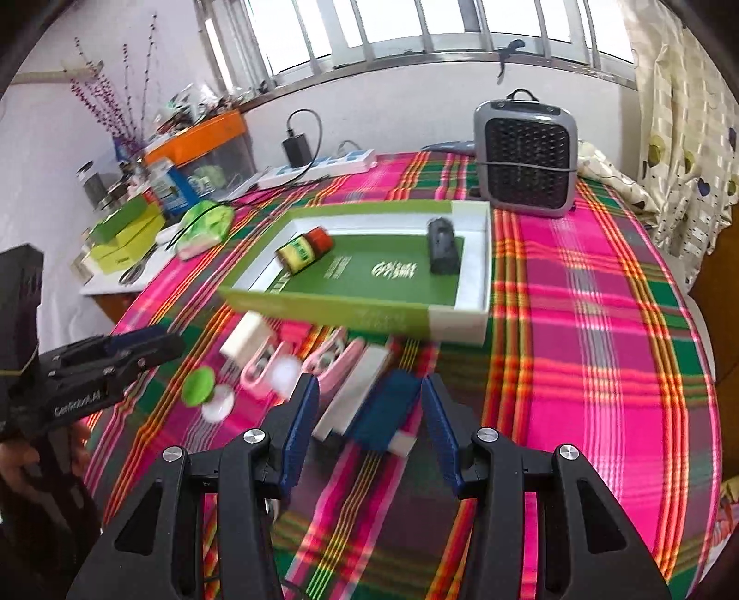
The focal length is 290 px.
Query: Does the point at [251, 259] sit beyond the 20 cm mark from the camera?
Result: yes
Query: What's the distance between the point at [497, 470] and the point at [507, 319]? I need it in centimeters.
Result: 15.3 cm
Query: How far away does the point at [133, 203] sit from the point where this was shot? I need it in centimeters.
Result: Approximately 45.7 cm.
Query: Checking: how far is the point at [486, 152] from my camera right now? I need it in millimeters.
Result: I'd estimate 248 mm.
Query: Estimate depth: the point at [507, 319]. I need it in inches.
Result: 7.6 in from the camera.
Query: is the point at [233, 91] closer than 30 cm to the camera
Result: no
